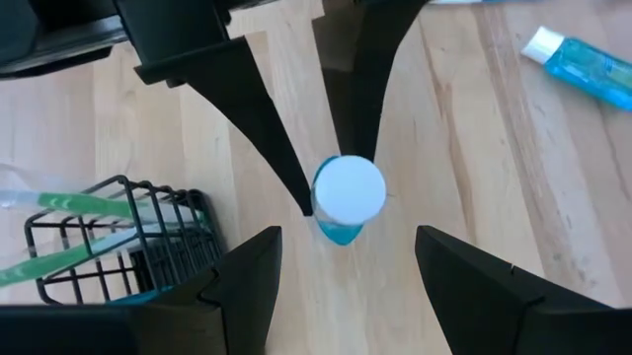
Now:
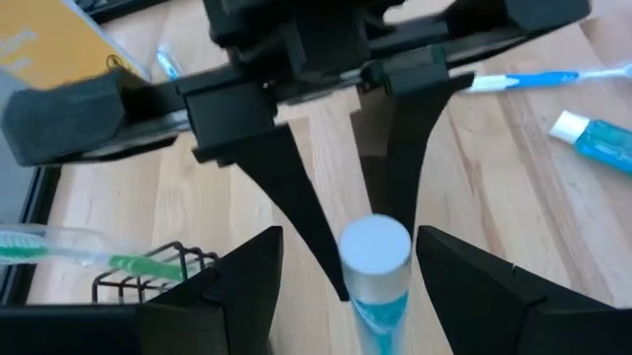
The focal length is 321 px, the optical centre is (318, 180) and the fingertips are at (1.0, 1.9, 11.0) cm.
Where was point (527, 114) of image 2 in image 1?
[503, 32]
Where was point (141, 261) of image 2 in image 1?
[80, 199]
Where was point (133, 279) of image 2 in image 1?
[75, 219]
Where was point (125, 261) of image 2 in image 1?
[59, 200]
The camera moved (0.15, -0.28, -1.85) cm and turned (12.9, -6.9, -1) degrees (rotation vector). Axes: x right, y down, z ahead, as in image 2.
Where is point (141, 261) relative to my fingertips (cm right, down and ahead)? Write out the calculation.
In image 1: (80, 199)
Lens distortion: small
With the camera's turn undone = (80, 199) rotated by (-12.9, 6.9, 1) degrees = (127, 266)
Parallax in x = 127 − 141 = -14 px
Pixels from centre = 127 − 318 = -191 px
Depth = (focal length × move right − pixels from centre × move ahead) / parallax = (321 × 0.15 − (-191) × (-1.85)) / (-14) = (48.15 − 353.35) / (-14) = -305.2 / (-14) = 21.8 cm
Right of the camera = (x − centre x) × depth / focal length = (141 − 318) × 21.8 / 321 = -12.0 cm
Down from the camera = (y − centre y) × depth / focal length = (261 − 180) × 21.8 / 321 = 5.5 cm
Offset = (right, down, depth) − fingertips = (-12.0, 5.5, 21.8) − (1.0, 1.9, 11.0) = (-13.0, 3.6, 10.8) cm
Between the fingers? no
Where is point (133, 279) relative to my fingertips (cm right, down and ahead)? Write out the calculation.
In image 1: (75, 219)
Lens distortion: small, but there's too little parallax to triangulate reliably
Depth by eye ≈ 25.4 cm
Right of the camera ≈ -14.8 cm
Down from the camera ≈ 7.9 cm
Offset = (right, down, depth) − fingertips = (-14.8, 7.9, 25.4) − (1.0, 1.9, 11.0) = (-15.8, 6.0, 14.4) cm
Between the fingers? no
